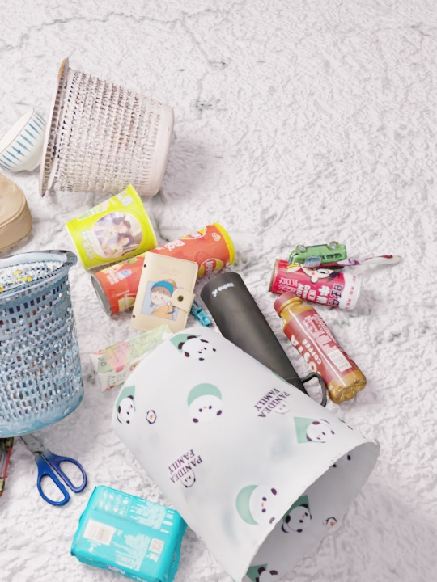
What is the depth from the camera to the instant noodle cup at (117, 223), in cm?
115.8
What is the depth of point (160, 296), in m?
1.08
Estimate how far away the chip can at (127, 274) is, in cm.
113.1
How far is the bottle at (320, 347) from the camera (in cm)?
105.5
